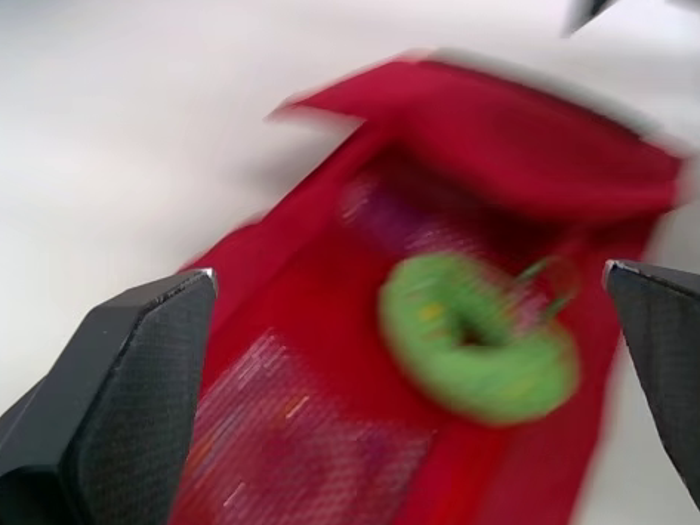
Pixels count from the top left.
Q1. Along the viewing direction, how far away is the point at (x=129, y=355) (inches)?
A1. 2.7 in

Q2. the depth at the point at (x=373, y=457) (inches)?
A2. 7.9 in

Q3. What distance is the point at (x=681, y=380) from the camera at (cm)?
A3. 8.0 cm

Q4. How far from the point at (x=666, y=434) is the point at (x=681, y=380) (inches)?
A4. 0.4 in

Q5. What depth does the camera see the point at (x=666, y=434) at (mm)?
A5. 84 mm

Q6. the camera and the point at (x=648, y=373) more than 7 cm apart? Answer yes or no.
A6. yes

